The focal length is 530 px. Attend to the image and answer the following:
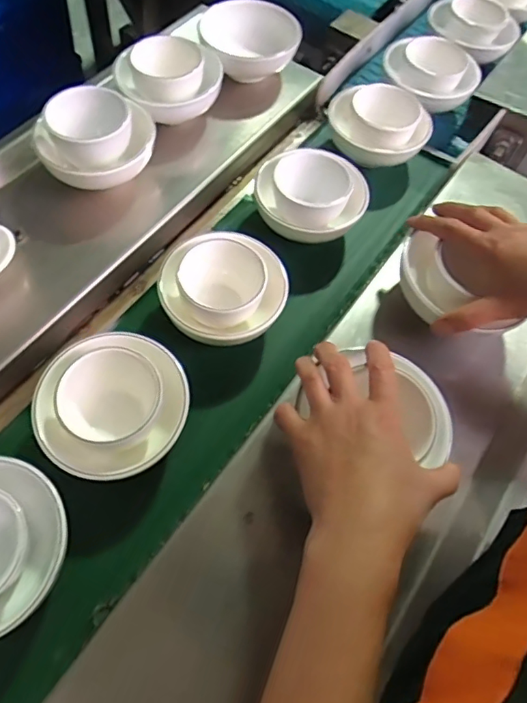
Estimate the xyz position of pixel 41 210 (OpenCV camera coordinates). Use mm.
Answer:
(-218, -138, 503)

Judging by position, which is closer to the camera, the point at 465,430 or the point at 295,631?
the point at 295,631

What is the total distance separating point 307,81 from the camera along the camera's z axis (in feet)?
2.11

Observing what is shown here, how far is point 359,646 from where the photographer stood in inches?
10.74

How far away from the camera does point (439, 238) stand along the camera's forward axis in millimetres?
442

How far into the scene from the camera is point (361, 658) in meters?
0.27

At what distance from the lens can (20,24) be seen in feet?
4.39

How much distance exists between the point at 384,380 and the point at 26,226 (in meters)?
0.37

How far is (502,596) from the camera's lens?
0.903ft

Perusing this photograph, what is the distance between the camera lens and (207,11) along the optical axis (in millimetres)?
623

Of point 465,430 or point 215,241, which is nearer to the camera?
point 215,241

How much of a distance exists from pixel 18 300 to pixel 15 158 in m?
0.16

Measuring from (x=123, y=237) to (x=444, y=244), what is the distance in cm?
32.4

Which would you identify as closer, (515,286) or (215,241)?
(515,286)

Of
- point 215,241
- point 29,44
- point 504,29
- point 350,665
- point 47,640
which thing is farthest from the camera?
point 29,44

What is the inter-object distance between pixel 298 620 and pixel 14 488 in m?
0.23

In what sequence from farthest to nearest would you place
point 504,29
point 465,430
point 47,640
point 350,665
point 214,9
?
point 504,29
point 214,9
point 465,430
point 47,640
point 350,665

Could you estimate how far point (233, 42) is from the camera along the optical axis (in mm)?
623

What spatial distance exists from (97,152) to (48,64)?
1.26 meters

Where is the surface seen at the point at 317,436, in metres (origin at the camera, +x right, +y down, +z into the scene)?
(0.034, 0.054, 0.345)

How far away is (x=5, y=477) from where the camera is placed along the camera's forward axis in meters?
0.39

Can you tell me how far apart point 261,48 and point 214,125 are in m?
0.12

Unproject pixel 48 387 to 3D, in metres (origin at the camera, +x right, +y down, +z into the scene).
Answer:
(-0.168, 0.028, 0.409)
